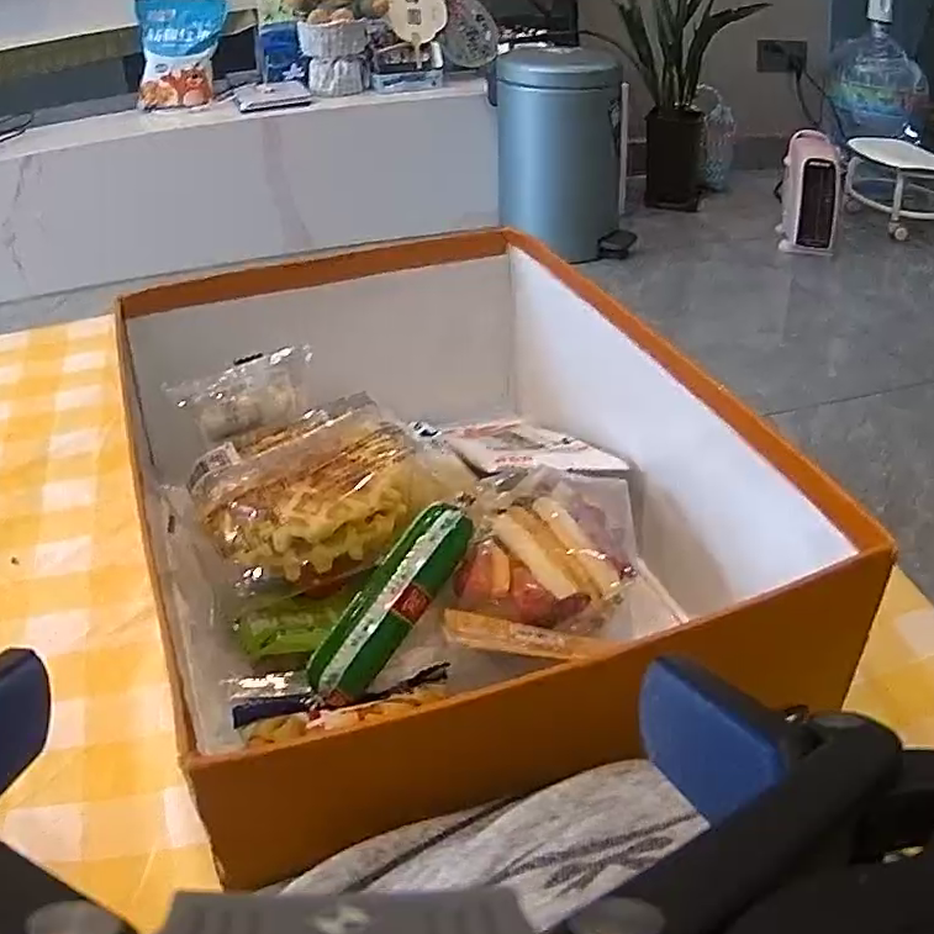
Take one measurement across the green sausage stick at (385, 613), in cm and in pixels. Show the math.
Actual size ≈ 8.5 cm
Endpoints: (320, 698), (466, 510)
Apparent size = √((466 - 320)² + (698 - 510)²) = 238 px
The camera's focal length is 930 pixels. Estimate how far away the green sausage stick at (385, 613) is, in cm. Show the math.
Distance from the camera = focal length × actual size / apparent size = 930 × 8.5 / 238 = 33.2 cm
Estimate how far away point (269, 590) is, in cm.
35.0
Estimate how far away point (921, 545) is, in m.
0.96
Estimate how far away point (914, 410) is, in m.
1.21
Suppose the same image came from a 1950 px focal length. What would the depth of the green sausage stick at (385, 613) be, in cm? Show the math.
Distance from the camera = focal length × actual size / apparent size = 1950 × 8.5 / 238 = 69.6 cm
